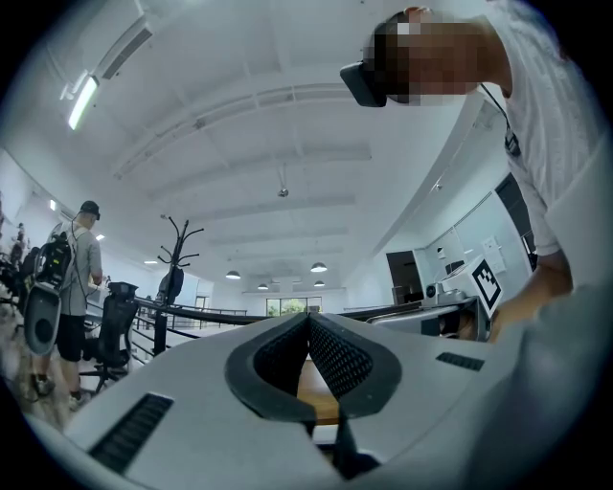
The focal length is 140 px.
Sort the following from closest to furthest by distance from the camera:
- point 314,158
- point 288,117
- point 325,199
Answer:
point 288,117 → point 314,158 → point 325,199

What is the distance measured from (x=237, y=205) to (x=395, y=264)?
5623 mm

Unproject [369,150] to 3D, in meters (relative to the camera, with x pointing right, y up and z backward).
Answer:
(1.448, 2.172, -2.881)

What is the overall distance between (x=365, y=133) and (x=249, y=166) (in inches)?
106.85

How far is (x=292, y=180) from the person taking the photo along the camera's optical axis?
3.699 metres

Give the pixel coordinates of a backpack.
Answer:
(55,256)

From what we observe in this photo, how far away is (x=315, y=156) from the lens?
302.4 centimetres

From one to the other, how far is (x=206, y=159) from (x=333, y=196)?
3.628m

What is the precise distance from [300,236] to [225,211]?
3.108 metres

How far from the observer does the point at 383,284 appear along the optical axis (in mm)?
4123

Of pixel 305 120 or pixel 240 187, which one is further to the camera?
pixel 240 187

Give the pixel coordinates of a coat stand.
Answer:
(179, 256)

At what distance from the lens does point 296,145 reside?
8.963ft

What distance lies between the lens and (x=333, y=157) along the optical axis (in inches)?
117.92

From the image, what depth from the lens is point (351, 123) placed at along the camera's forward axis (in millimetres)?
2321

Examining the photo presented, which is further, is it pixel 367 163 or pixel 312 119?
pixel 367 163

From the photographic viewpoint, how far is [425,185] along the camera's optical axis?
5.325ft

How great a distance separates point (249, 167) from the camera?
309.0 centimetres

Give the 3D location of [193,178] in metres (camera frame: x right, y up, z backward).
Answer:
(-3.026, 1.751, -3.101)
